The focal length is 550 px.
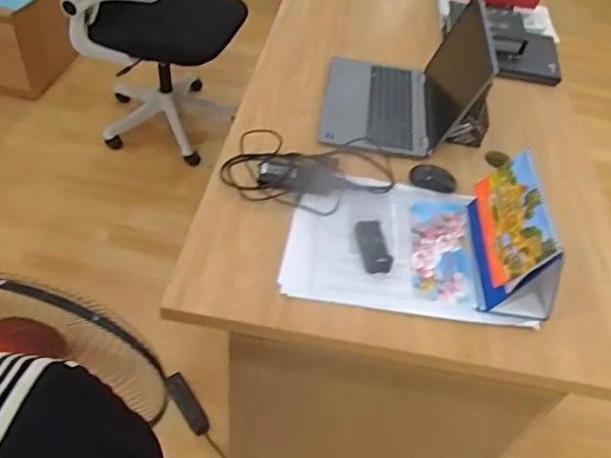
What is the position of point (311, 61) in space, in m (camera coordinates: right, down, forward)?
(0.014, -0.411, 1.341)

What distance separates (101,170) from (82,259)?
408 millimetres

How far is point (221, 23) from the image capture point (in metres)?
1.842

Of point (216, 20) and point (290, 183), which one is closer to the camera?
point (290, 183)

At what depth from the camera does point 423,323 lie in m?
0.860

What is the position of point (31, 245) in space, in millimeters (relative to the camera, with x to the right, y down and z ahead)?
(-918, 57, 1838)

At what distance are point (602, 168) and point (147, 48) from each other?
71.15 inches

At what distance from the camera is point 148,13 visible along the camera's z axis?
1.678 meters

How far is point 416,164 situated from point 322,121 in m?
0.220

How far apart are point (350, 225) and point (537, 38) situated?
0.855 meters

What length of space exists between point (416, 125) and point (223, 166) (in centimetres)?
43.3

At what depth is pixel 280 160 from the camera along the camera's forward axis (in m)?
1.073

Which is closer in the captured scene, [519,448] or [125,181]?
[519,448]

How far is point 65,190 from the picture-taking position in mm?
1983

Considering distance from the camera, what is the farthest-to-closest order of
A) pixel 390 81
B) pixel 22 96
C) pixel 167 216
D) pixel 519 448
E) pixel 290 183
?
1. pixel 22 96
2. pixel 167 216
3. pixel 519 448
4. pixel 390 81
5. pixel 290 183

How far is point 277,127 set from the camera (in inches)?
45.02

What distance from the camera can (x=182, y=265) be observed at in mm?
905

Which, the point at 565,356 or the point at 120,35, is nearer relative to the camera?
the point at 565,356

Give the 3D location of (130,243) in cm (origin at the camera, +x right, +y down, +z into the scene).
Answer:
(-60.3, 4.9, 189.1)

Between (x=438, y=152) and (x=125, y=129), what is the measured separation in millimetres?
1414

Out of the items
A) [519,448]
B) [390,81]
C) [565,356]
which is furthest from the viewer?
[519,448]

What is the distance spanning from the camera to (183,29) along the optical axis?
174.5cm

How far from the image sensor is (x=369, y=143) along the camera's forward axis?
1128 millimetres
